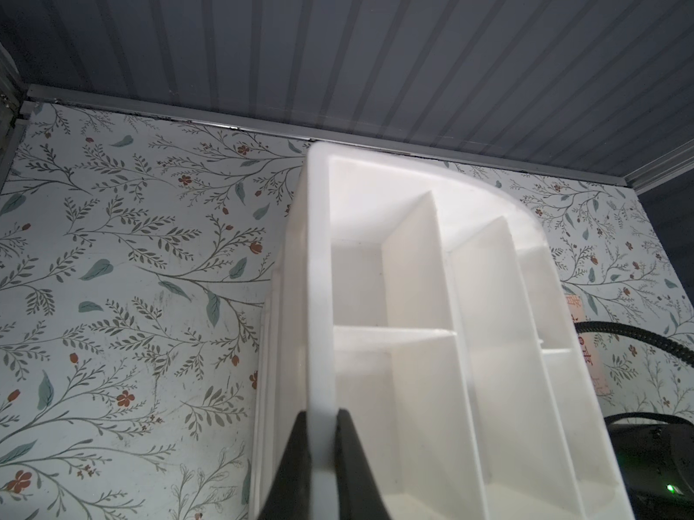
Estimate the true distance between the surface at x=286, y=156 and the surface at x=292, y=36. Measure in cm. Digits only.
14.1
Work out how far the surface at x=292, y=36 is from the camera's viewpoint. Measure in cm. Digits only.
36.8
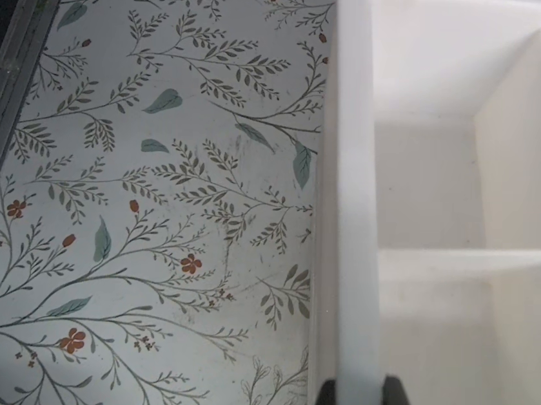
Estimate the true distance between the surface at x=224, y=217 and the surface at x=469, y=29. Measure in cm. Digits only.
26.2
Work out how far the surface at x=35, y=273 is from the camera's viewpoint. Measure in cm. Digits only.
37.1
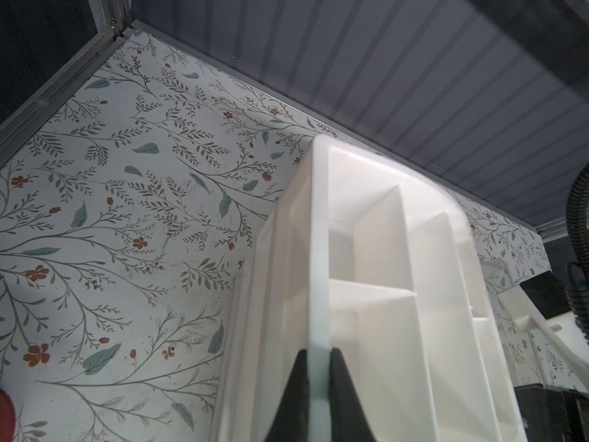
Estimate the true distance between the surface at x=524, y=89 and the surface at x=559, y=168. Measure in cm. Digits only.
26.6
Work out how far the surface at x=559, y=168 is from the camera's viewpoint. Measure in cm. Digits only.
54.4
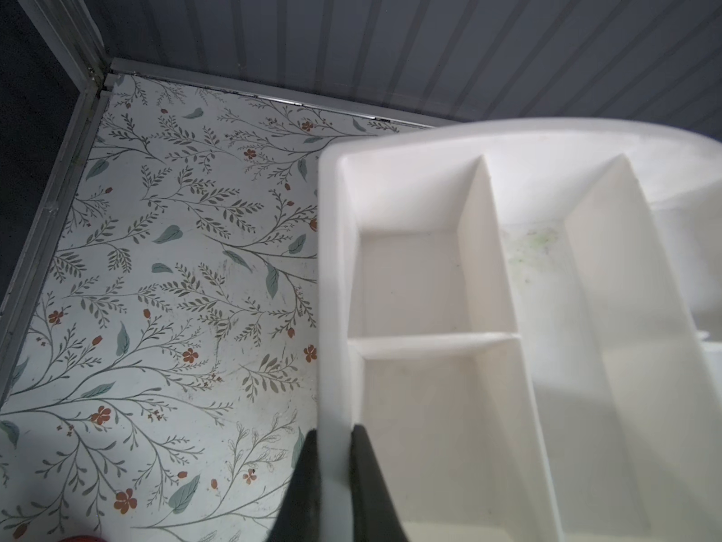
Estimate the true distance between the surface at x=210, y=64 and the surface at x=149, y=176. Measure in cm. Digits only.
19.8
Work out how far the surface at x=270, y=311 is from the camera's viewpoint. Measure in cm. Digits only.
34.3
